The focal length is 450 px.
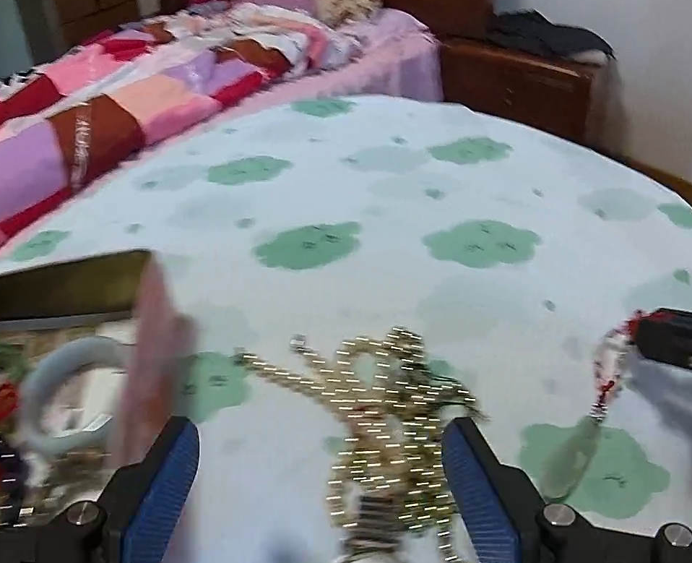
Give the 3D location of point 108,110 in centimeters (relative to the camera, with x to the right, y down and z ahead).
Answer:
(-48.6, -36.5, 78.4)

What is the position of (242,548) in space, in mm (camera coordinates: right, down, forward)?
(-38, 100, 142)

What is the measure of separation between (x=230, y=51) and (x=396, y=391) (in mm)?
1147

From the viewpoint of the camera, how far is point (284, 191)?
1.082ft

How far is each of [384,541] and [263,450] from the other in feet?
0.21

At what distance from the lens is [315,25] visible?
44.71 inches

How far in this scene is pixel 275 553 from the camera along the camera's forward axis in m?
0.14

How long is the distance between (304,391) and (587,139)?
4.617 ft

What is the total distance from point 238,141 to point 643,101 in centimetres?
161.6

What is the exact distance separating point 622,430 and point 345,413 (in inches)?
4.97

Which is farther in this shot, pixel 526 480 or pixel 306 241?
pixel 306 241

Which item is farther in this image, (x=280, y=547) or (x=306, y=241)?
(x=306, y=241)

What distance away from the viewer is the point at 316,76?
3.628 ft

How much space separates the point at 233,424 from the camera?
187 mm

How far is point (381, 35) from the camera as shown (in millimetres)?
1327

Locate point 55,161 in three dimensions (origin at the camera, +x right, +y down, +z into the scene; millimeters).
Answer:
(-534, -234, 680)

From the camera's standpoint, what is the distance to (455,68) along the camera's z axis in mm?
1364

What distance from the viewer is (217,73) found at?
990 millimetres

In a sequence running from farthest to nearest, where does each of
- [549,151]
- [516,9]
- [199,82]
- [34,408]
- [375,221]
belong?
[516,9] → [199,82] → [549,151] → [375,221] → [34,408]

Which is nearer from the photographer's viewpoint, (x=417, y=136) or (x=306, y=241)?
(x=306, y=241)

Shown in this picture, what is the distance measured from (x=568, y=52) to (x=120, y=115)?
130.3cm

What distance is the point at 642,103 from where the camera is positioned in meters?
1.30

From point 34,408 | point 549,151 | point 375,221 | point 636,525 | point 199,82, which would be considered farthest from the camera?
point 199,82
